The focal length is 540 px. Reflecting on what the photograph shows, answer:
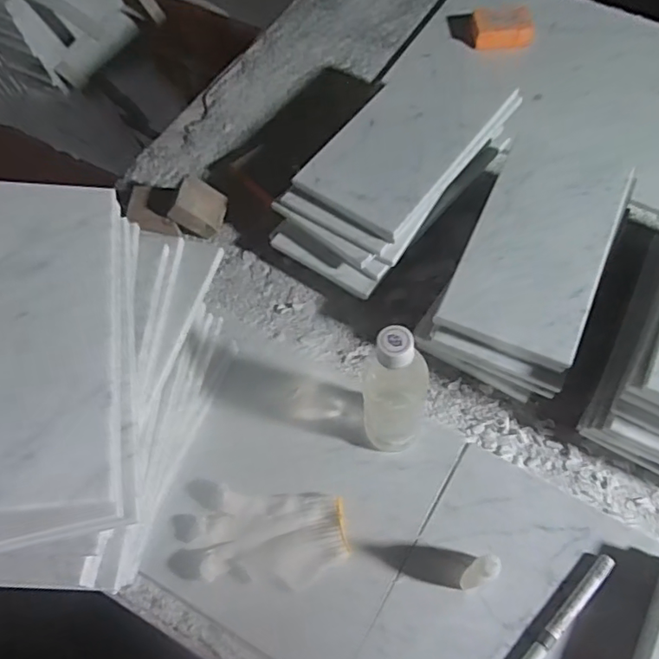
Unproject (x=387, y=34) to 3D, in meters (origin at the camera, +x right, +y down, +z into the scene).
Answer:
(0.108, -0.511, 1.026)

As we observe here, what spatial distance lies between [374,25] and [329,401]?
750 millimetres

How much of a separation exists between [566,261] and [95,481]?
51.4 centimetres

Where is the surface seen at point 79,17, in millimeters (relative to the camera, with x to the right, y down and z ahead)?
(-584, -722, 1442)

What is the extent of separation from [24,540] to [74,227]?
0.907 ft

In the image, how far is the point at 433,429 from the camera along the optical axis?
1.969 ft

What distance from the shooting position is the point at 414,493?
0.566 metres

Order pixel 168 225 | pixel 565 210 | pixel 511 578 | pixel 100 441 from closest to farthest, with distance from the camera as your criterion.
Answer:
pixel 100 441 → pixel 511 578 → pixel 565 210 → pixel 168 225

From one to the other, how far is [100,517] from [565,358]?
1.505ft

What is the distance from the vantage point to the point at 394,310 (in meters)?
0.744

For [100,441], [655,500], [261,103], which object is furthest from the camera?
[261,103]

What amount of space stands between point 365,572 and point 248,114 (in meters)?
0.721

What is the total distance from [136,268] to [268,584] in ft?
1.132

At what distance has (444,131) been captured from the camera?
2.374ft

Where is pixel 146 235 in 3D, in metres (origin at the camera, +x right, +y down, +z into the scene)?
(-0.187, -0.093, 0.596)

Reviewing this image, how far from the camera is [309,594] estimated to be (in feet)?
1.749

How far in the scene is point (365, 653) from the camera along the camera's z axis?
1.636 ft

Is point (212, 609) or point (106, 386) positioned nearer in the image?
point (106, 386)

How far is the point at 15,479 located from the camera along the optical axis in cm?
38.8

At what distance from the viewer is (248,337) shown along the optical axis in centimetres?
67.5

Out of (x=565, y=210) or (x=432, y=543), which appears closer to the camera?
(x=432, y=543)

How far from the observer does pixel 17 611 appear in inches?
48.48
